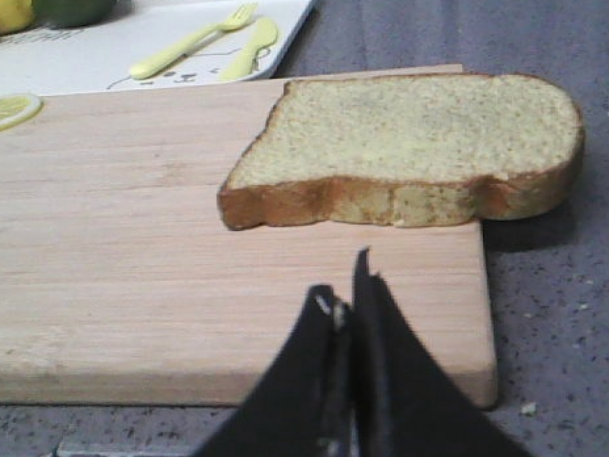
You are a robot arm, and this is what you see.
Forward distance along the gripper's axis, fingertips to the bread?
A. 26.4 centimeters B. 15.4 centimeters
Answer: B
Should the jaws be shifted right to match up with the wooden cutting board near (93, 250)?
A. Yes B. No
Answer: B
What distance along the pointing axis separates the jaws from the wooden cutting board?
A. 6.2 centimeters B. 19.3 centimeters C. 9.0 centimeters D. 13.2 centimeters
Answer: D
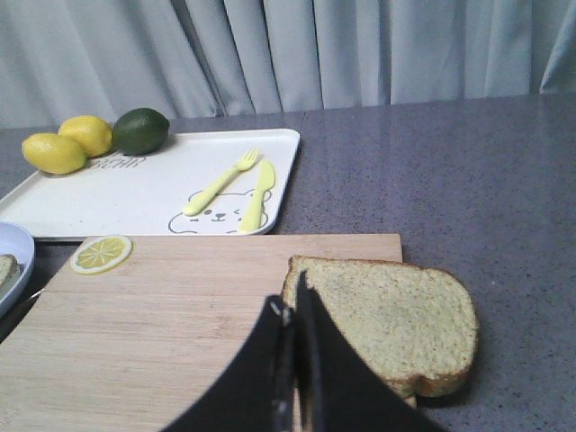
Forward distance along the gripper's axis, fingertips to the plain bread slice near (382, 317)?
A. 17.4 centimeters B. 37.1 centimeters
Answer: A
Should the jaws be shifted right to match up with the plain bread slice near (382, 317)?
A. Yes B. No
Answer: A
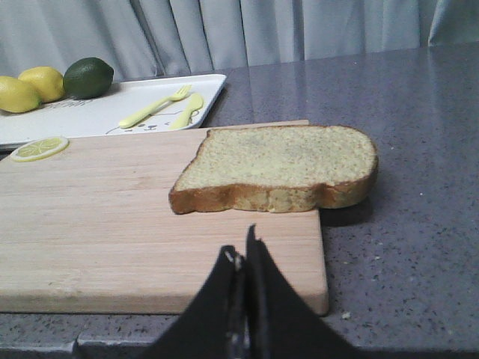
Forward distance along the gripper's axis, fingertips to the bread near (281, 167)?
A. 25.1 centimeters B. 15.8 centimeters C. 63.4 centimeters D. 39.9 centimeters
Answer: B
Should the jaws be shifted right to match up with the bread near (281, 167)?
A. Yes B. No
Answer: A
